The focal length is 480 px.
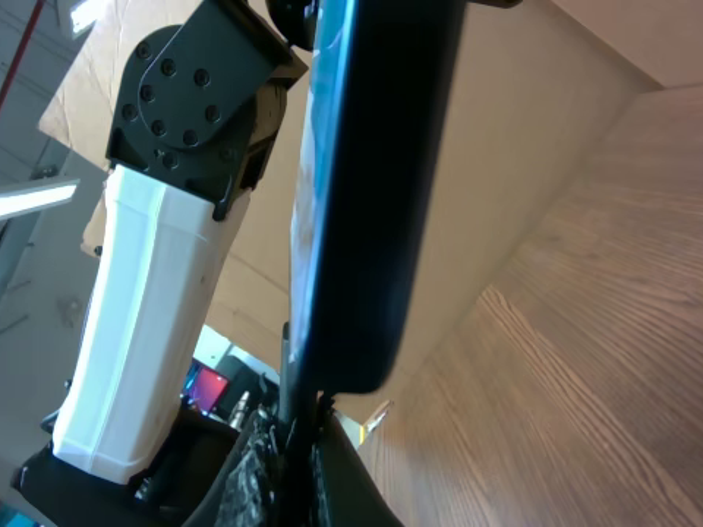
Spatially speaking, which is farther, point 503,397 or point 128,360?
point 503,397

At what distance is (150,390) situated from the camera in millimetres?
245

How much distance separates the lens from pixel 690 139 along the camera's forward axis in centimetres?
61.4

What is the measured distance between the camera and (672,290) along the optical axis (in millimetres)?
489

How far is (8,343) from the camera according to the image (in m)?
3.779

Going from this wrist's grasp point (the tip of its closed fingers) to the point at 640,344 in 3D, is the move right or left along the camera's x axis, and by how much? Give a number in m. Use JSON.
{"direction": "right", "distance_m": 0.286}

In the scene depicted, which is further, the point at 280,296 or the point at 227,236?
the point at 280,296

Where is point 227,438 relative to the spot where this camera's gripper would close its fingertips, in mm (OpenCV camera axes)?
(-78, 88, 231)

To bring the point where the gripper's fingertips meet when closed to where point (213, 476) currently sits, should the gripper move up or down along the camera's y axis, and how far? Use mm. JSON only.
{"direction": "down", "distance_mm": 102}

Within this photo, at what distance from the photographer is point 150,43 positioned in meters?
0.185

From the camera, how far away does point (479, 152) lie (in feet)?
2.591

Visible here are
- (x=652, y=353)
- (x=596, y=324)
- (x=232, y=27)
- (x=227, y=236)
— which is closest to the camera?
(x=232, y=27)

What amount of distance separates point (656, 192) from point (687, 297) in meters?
0.187

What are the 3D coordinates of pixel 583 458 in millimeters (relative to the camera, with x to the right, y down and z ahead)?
(212, 180, 456)

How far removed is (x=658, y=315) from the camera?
0.486 metres

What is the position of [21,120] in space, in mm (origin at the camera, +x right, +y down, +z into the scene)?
(-2190, -949, 2932)

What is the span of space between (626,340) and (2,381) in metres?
4.830

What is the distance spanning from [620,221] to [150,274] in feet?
1.976

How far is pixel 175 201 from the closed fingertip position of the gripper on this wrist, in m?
0.148

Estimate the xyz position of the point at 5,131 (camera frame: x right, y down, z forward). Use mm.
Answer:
(-2308, -885, 2936)

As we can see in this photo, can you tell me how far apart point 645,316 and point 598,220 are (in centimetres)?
21.6

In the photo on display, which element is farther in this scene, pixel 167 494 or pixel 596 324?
pixel 596 324

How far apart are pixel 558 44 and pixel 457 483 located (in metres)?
0.655

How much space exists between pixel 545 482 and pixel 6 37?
11.946 ft

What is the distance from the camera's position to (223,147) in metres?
0.200

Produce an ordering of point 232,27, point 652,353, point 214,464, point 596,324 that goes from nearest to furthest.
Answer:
point 232,27 < point 214,464 < point 652,353 < point 596,324

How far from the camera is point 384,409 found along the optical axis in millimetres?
901
